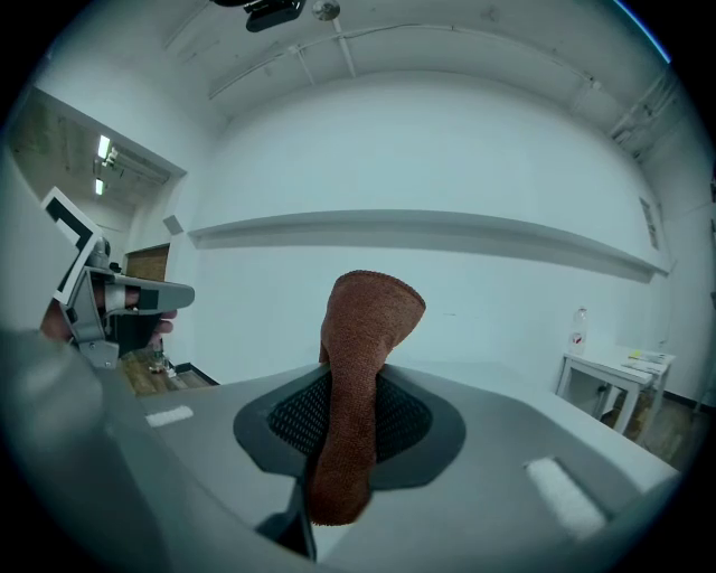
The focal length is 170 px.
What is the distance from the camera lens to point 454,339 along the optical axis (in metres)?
0.774

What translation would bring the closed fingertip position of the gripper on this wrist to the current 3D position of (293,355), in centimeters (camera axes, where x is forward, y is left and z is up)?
(85.7, 38.6, -40.1)

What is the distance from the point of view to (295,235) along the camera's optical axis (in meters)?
1.026

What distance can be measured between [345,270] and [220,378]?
1458 millimetres

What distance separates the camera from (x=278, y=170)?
0.948m

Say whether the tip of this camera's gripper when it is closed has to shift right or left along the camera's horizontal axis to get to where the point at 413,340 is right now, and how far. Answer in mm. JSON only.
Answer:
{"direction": "right", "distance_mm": 298}

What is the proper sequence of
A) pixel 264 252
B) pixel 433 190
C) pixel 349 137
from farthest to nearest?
pixel 264 252
pixel 349 137
pixel 433 190

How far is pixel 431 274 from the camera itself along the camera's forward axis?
2.709ft

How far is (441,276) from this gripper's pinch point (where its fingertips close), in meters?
0.836

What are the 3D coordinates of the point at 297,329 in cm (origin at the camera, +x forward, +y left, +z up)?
(97.1, 36.3, -28.8)

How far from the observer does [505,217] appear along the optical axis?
0.622 meters

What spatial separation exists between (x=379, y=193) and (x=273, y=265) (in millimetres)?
792

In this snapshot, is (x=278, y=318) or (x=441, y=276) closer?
(x=441, y=276)

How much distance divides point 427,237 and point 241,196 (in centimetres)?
128.7

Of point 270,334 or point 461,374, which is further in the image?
point 270,334

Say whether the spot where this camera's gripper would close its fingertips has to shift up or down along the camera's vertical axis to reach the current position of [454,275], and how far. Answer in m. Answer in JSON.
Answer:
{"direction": "up", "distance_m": 0.085}

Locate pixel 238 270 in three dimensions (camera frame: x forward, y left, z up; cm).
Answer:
(112.5, 89.4, 8.9)

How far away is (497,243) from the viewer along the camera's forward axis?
74.7 cm

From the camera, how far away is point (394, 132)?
31.22 inches

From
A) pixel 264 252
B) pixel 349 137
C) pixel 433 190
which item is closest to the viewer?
pixel 433 190

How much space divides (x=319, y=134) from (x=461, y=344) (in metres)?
1.542

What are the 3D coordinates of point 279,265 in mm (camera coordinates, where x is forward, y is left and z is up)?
(1037, 506, 106)

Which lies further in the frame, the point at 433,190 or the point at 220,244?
the point at 220,244

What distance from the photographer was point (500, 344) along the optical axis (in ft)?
2.326

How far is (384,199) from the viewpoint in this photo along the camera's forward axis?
0.765 metres

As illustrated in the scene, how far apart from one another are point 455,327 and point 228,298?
155.2 cm

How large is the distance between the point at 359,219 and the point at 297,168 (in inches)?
21.20
